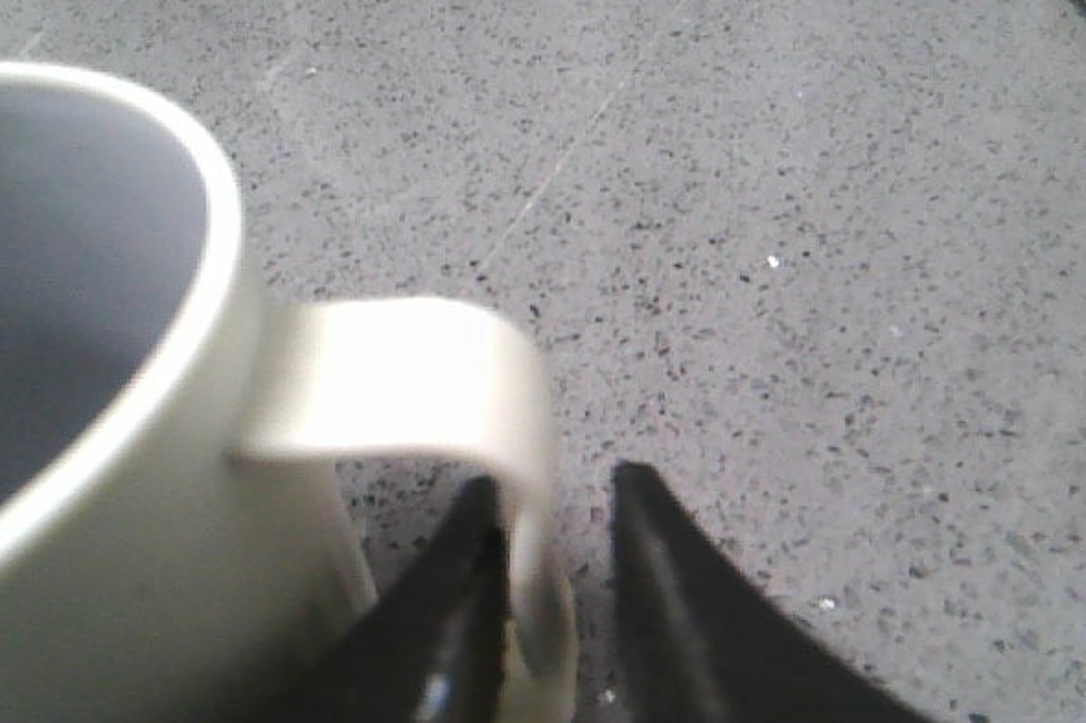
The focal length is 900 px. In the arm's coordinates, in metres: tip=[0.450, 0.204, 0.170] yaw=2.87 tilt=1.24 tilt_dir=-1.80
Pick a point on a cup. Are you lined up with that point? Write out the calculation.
Cup: pixel (164, 562)
Spot straight below the gripper: (591, 648)
Error right in the image ≈ -0.020 m
Error up in the image ≈ -0.037 m (measured in the arm's xy plane; from this camera angle, the point appears above the landing spot)
Image right, in the arm's axes = (cos(yaw), sin(yaw)) = (cos(2.87), sin(2.87)) = (-0.963, 0.268)
Image up, in the arm's axes = (-sin(yaw), cos(yaw)) = (-0.268, -0.963)
Move = error right × image right + error up × image up = -0.020 × (-0.963, 0.268) + (-0.037) × (-0.268, -0.963) = (0.029, 0.030) m
Target = tip + move = (0.450, 0.204) + (0.029, 0.030) = (0.479, 0.234) m
Length of the move = √(0.029² + 0.030²) = 0.042 m
Lined up (within 0.02 m)? 0.042 ≥ 0.02, so no
